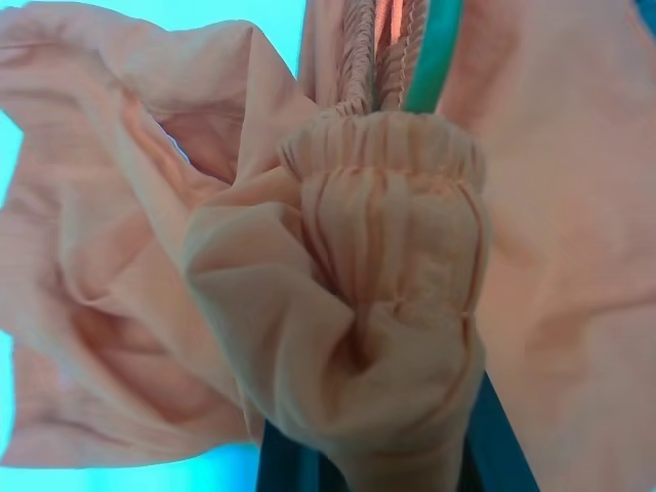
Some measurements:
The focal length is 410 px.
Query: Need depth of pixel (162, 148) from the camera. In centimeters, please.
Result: It's roughly 14.9cm from the lens.
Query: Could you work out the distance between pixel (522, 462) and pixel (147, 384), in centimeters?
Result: About 13.3cm, straight-line.
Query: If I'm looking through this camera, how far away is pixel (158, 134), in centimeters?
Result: Close to 15.2cm.
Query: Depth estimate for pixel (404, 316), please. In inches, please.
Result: It's about 2.6in away.
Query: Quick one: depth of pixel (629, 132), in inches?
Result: About 6.1in.
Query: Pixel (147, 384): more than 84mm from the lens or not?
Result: yes
